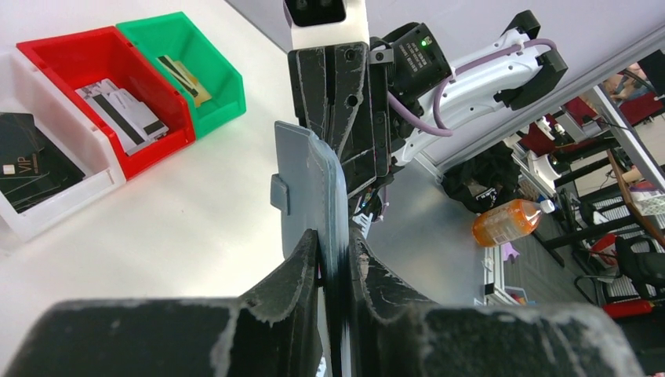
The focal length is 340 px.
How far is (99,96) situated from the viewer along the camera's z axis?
45.9 centimetres

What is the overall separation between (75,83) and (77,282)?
271mm

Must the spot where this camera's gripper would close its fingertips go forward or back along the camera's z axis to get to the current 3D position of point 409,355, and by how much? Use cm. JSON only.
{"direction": "back", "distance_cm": 11.1}

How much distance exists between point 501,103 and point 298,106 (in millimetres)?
377

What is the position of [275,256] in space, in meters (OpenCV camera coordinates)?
(-0.100, 0.107, 0.544)

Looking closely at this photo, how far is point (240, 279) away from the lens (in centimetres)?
49.2

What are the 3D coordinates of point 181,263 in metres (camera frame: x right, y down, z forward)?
(-0.210, 0.099, 0.452)

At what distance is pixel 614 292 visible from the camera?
12.416ft

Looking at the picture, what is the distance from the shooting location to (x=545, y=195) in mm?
1439

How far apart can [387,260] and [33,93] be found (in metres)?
0.60

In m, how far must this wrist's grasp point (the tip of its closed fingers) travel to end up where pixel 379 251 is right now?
0.56

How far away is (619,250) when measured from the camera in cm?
354.0

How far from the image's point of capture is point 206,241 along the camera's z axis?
0.49 metres

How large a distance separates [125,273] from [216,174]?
195 mm

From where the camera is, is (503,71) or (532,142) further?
(532,142)

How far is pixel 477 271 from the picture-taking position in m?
0.88

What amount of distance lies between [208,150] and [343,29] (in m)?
0.38

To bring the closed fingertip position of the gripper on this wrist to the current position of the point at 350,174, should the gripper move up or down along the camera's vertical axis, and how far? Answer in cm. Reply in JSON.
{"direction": "up", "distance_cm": 3.0}

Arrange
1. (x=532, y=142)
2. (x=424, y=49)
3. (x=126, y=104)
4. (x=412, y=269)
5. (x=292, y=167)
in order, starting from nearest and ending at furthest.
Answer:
(x=292, y=167), (x=424, y=49), (x=126, y=104), (x=412, y=269), (x=532, y=142)

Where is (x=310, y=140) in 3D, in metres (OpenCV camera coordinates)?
(-0.013, -0.023, 0.159)

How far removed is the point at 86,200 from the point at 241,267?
0.694 feet

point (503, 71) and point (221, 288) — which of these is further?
point (221, 288)

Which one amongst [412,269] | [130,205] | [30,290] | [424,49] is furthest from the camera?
[412,269]

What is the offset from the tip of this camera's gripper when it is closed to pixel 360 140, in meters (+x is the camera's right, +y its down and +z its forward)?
(0.019, -0.055, 0.108)

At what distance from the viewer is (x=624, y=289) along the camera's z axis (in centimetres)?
370.5

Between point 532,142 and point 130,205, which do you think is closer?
point 130,205

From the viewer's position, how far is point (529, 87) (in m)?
0.45
